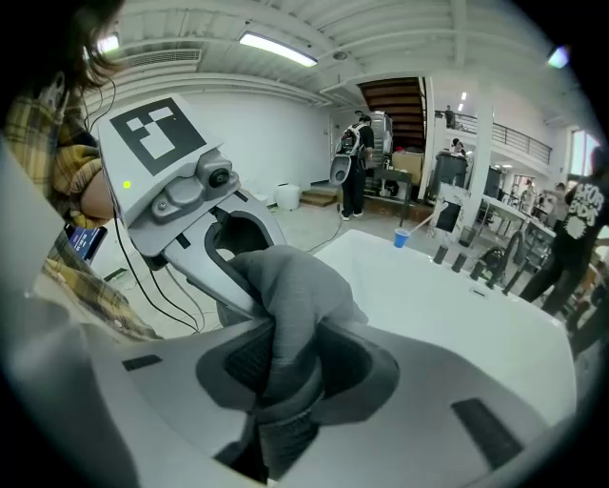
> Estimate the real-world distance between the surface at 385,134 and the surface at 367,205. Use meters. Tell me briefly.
Somewhere around 1.47 m.
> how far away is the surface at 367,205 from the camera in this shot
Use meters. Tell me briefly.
Close to 2.74 m.
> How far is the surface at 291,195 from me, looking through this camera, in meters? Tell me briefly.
Around 2.93 m.
